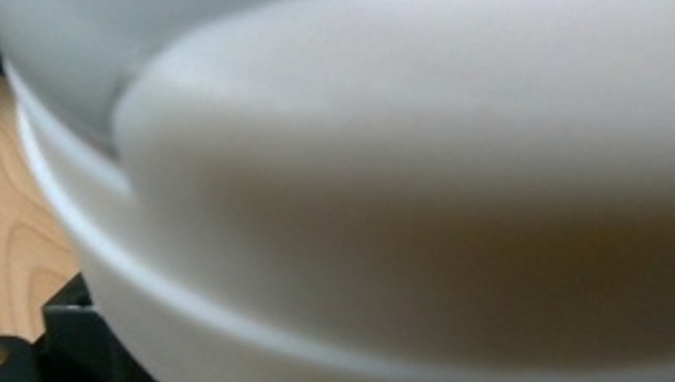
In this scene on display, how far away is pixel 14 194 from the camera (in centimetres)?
23.3

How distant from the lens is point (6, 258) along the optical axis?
0.207 m

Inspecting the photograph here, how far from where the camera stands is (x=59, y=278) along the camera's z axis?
198mm

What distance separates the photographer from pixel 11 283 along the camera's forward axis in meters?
0.198

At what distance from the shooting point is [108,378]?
0.073 metres

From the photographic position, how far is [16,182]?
0.785ft
